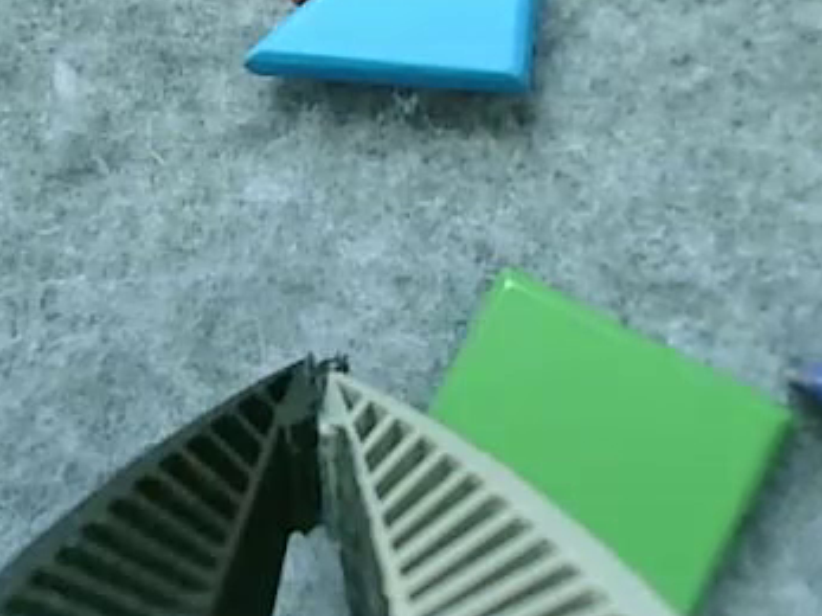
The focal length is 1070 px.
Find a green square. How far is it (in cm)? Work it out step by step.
Pixel: (650, 446)
Edges: (453, 362), (740, 513)
Size in pixels = √((740 - 453)² + (513 - 362)²) = 324 px
Physical size ≈ 3.5 cm
Depth = focal length · physical size / size in pixels = 1070 · 3.5 / 324 = 11.6 cm
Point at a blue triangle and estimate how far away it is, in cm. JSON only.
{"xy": [434, 8], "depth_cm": 12.5}
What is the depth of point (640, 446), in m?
0.118
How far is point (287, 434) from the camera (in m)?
0.116
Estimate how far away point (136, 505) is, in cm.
10.0
